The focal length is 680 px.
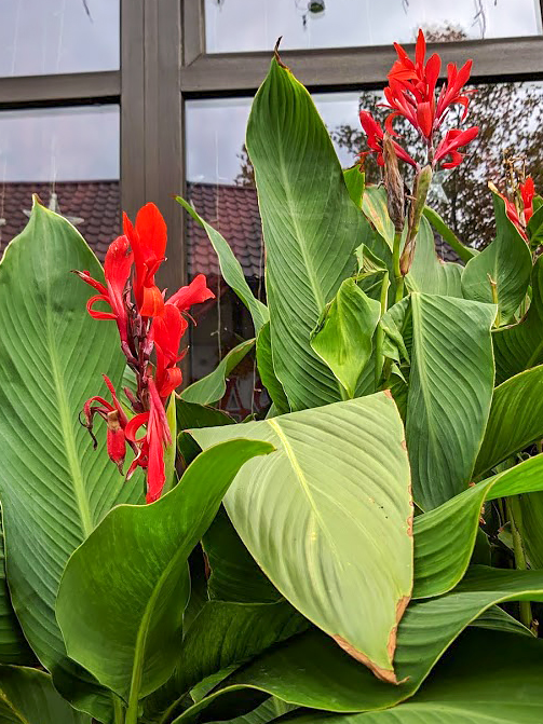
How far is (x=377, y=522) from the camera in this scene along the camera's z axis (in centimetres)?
33

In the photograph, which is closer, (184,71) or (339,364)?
(339,364)

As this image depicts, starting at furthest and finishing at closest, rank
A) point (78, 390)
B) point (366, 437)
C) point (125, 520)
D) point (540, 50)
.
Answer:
point (540, 50)
point (78, 390)
point (366, 437)
point (125, 520)

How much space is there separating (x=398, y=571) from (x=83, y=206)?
136 cm

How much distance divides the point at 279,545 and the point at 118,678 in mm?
150

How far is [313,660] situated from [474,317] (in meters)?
0.30

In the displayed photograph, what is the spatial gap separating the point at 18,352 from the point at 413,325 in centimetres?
31

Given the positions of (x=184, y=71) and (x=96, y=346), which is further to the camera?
(x=184, y=71)

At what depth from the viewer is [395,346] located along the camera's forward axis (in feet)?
1.92

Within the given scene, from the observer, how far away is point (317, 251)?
0.67m

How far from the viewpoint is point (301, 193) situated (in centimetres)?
67

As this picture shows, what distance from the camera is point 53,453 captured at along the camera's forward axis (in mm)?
494

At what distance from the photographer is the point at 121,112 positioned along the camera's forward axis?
1.48 m

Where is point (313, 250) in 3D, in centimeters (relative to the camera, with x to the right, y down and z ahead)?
(4, -11, 67)

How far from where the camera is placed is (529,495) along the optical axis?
557 mm

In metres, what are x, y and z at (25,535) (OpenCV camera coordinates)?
(-0.16, 0.11, 0.45)

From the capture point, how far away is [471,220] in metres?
1.47

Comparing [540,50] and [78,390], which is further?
[540,50]

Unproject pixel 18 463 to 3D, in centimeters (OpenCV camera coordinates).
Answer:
(-18, 7, 48)

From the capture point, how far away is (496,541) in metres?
0.76

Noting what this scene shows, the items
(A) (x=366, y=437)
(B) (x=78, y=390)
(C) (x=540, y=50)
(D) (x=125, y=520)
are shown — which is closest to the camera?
(D) (x=125, y=520)

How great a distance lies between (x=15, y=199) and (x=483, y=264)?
3.79ft

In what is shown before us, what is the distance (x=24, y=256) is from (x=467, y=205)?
1.15m
